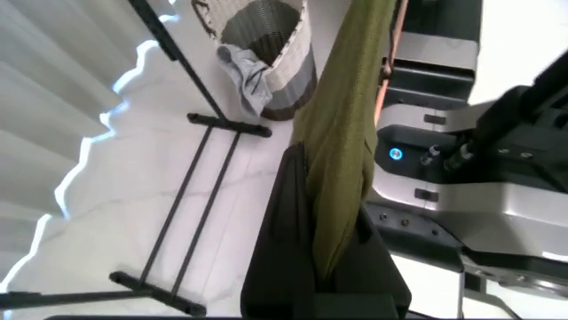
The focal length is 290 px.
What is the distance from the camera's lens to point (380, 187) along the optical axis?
34.7 centimetres

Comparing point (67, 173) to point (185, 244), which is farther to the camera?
point (67, 173)

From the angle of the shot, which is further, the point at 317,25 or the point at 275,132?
the point at 317,25

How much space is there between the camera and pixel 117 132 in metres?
1.390

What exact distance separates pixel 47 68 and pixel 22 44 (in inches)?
4.08

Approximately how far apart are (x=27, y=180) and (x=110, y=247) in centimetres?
44.2

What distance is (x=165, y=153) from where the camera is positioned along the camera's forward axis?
4.239 ft

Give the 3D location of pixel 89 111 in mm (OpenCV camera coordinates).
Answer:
(-873, -224, 1302)

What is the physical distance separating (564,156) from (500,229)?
89 mm

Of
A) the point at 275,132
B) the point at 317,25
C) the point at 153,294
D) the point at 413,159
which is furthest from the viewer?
the point at 317,25

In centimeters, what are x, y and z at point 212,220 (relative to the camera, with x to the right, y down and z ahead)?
(-26.7, 23.2, 112.1)

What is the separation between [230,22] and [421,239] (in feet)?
3.469

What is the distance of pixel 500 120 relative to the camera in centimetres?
26.5

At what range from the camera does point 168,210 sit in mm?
1177

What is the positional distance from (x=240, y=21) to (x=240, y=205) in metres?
0.729

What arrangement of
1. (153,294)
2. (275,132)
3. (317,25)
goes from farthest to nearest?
(317,25), (275,132), (153,294)

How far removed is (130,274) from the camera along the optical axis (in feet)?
3.599

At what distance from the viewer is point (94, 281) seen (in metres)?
1.114

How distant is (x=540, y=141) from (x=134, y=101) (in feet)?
5.136

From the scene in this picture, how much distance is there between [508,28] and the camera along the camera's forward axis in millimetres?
1129

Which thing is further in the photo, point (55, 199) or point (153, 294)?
point (55, 199)

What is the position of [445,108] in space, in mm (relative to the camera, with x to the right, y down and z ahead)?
(231, -73, 405)

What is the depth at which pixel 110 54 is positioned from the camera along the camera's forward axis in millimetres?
1398
